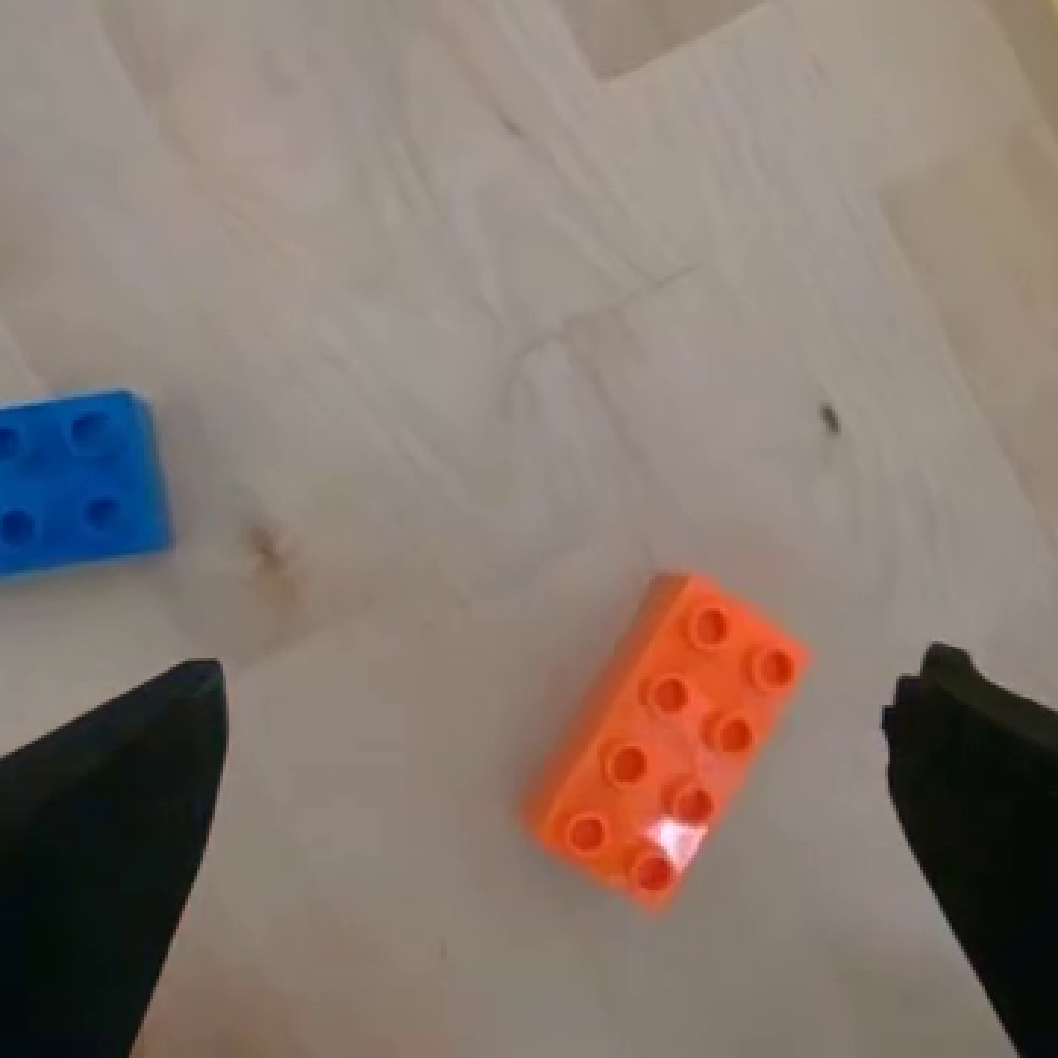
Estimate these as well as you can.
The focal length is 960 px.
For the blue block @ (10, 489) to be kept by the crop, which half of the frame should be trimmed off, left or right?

Right.

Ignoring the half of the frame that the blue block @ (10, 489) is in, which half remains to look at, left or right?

Right.

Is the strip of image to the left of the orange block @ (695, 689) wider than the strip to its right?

Yes.

